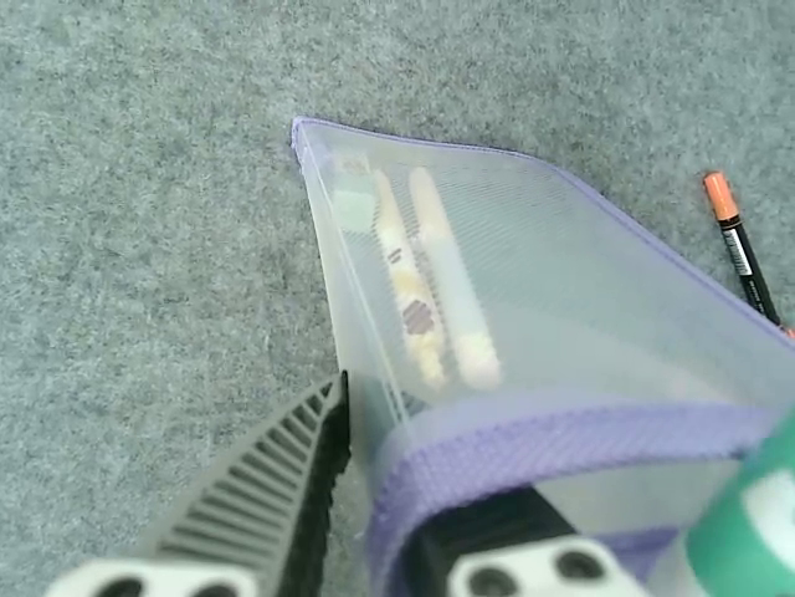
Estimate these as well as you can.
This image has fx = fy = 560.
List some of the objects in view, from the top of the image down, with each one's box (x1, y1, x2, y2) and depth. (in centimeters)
white eraser: [330, 153, 378, 234]; 21.6 cm
black orange marker: [704, 172, 781, 326]; 31.3 cm

